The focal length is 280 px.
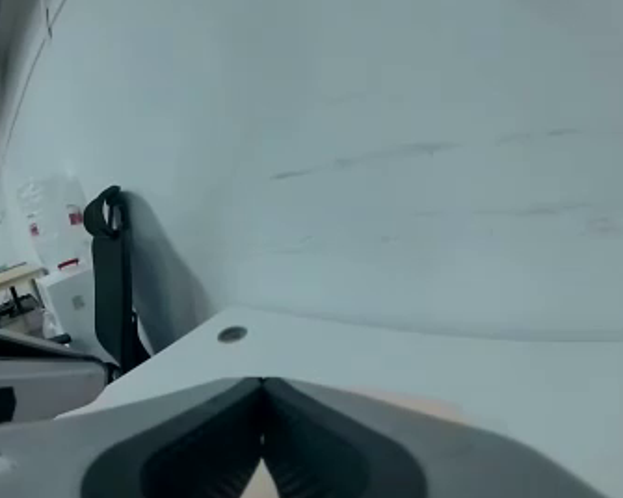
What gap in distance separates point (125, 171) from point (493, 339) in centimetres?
111.9

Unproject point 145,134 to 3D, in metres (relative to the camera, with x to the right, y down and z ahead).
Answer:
(-0.497, -0.351, 0.717)

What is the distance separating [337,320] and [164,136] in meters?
0.669

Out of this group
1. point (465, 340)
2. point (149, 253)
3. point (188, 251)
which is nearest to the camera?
point (465, 340)

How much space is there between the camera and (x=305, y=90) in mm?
477

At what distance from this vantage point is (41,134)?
120.4 centimetres

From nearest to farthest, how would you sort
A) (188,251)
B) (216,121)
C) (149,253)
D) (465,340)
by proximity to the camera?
(465,340)
(216,121)
(188,251)
(149,253)

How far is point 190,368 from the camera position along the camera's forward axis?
48.4cm

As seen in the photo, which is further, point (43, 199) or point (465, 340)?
point (43, 199)

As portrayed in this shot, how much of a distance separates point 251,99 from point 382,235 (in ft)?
1.247

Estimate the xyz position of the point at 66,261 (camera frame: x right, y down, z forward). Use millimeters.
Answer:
(-1192, 76, 1056)

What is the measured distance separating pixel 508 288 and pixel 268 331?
0.458m

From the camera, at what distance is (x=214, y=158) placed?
624 mm

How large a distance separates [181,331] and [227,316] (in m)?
0.414

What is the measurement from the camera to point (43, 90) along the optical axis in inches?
41.31

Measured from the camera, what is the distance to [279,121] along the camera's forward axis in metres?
0.521

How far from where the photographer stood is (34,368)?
0.098 metres

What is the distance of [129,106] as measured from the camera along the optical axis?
2.347 ft

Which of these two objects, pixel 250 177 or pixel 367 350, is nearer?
pixel 367 350

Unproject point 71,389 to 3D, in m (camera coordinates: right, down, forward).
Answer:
(-0.135, 0.085, 0.118)

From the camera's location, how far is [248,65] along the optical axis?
0.505m

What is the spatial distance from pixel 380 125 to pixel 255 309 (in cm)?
50.6

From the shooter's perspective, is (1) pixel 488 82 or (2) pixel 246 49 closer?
(1) pixel 488 82
